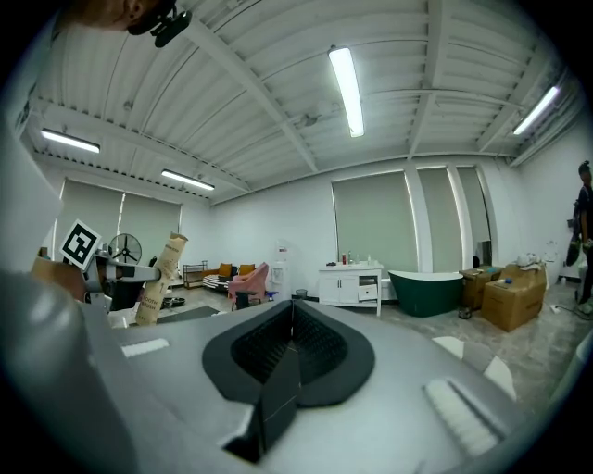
The surface at (302, 178) is further than the surface at (393, 238) by how much? I need it in feet. A rough figure will do. Return JSON. -> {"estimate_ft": 3}
The surface at (415, 246) — depth? I need it in feet. A rough figure will do. Return JSON. -> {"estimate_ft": 7}
Guess how far the surface at (194, 171) is from the lens. I need it in feet. A rough figure will do. Return JSON. -> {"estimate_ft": 7}
Distance of the surface at (287, 289) from the lens? I need it in feet. A rough figure will do. Return JSON. -> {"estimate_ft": 9}
From this vantage point, how far off is the surface at (346, 209)? I need it in feet. A rough figure will do. Return JSON. -> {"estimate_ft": 9}
depth of the surface at (382, 157)
I need it in feet. A rough figure will do. Return JSON. -> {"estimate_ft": 7}
